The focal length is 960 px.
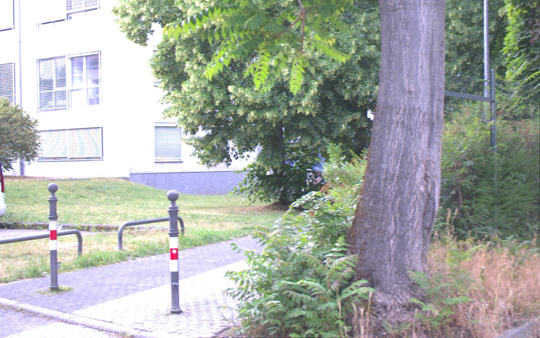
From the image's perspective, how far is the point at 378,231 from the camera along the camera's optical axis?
22.4ft

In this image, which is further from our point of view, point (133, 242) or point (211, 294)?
point (133, 242)

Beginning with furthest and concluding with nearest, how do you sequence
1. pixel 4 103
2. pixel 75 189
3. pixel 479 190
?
pixel 4 103 > pixel 75 189 > pixel 479 190

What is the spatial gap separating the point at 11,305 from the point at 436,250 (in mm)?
4232

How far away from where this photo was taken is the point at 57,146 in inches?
1638

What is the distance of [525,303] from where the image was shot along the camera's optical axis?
7278 millimetres

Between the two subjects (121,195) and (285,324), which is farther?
(121,195)

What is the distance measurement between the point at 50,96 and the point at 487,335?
37538mm

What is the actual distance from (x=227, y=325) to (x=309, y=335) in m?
1.39

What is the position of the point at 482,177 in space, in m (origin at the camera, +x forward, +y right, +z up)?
(9.44, 2.10, -0.12)

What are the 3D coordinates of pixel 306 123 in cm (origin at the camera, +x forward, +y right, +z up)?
(2222, 88, 96)

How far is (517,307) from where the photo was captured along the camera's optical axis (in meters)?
7.02

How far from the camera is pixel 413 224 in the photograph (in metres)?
6.76

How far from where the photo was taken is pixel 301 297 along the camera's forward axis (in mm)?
6839

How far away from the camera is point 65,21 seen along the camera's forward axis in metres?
41.6

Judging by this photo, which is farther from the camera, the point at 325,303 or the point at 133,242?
the point at 133,242

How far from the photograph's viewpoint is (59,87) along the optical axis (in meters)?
43.9

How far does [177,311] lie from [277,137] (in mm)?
14443

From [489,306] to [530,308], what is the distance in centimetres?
46

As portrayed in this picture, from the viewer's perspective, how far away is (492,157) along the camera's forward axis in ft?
31.7

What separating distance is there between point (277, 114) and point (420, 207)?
1501 centimetres

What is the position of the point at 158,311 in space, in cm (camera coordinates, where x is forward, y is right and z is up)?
(862, -98, -129)

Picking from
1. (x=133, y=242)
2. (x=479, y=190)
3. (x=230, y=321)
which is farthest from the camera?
(x=133, y=242)
